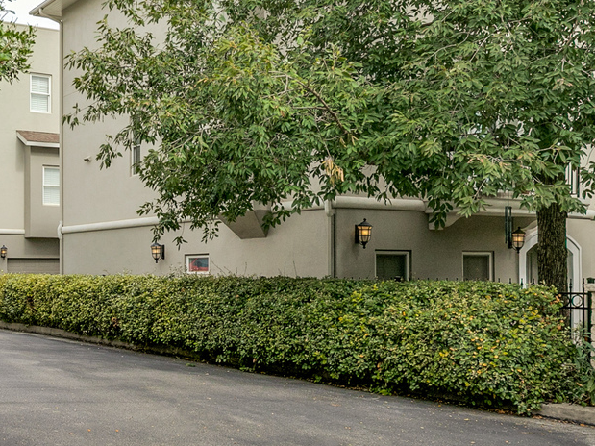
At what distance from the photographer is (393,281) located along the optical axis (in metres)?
11.8

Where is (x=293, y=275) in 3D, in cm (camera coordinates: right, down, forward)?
(-13, 99, 1547)

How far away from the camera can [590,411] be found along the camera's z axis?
906cm

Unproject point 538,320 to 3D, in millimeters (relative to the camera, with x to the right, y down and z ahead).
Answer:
(2599, 1104, 9755)

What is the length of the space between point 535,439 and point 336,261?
22.3ft

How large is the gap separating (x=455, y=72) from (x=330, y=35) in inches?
101

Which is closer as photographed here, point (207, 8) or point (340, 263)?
point (207, 8)

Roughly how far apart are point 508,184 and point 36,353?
30.4 feet

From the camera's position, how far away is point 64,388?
33.3 feet

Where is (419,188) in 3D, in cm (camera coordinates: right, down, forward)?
(152, -43, 1124)

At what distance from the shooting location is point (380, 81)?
11.8 meters

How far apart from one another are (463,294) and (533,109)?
227cm

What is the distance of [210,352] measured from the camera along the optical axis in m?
14.6

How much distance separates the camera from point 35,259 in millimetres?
29313

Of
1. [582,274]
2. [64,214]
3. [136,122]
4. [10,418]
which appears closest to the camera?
[10,418]

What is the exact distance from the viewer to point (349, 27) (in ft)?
37.8

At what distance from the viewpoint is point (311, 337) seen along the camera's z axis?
39.1 feet

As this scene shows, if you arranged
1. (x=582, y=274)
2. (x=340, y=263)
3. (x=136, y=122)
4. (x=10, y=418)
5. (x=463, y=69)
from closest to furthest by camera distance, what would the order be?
1. (x=10, y=418)
2. (x=463, y=69)
3. (x=136, y=122)
4. (x=340, y=263)
5. (x=582, y=274)

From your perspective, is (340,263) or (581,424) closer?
(581,424)

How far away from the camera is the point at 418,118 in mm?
9958

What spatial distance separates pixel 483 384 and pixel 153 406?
363cm

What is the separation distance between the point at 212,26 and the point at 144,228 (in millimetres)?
8087
